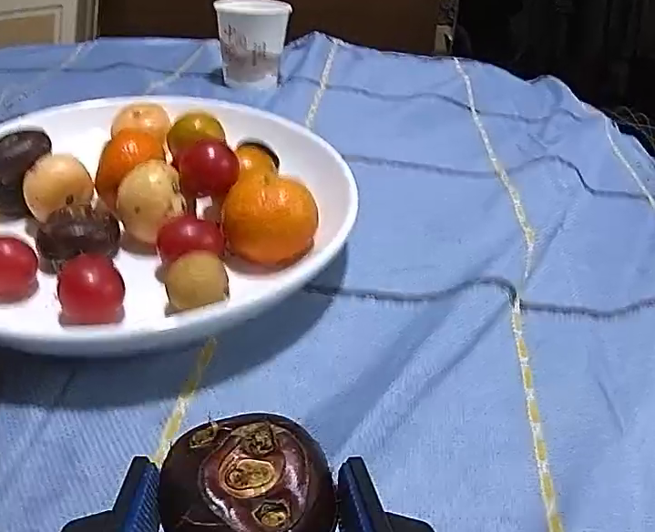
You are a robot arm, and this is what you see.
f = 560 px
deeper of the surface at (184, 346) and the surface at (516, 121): The surface at (516, 121)
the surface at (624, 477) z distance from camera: 19.8 centimetres
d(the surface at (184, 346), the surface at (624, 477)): 19.9 centimetres
